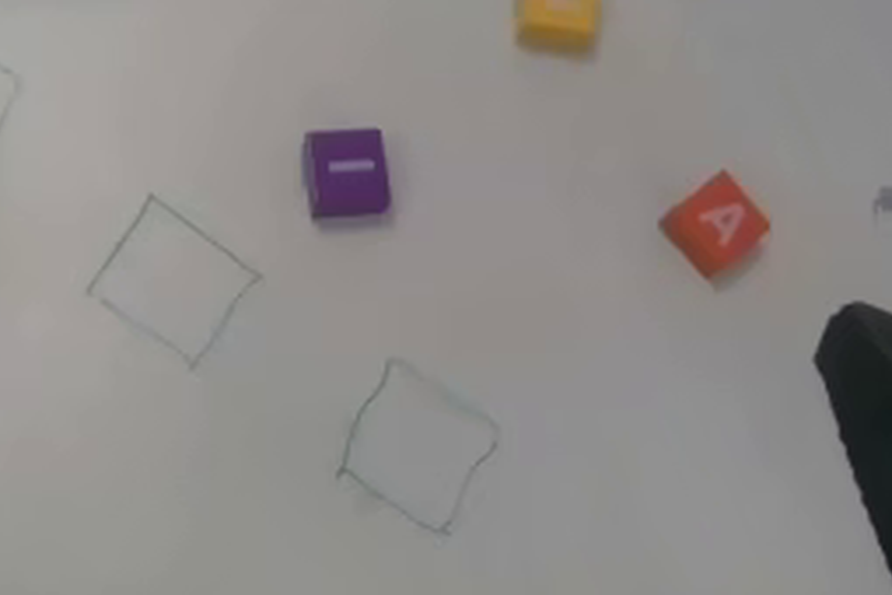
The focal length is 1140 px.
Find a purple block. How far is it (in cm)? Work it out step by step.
Pixel: (348, 176)
Edges: (343, 130), (349, 213)
Apparent span = √((349 − 343)² + (213 − 130)²) = 83 px
Physical span ≈ 3.2 cm
Distance from the camera = focal length × physical span ÷ apparent span = 1140 × 3.2 ÷ 83 = 44.0 cm
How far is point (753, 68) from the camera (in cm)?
47.9
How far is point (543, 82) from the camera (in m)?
0.466
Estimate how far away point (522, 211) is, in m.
0.452
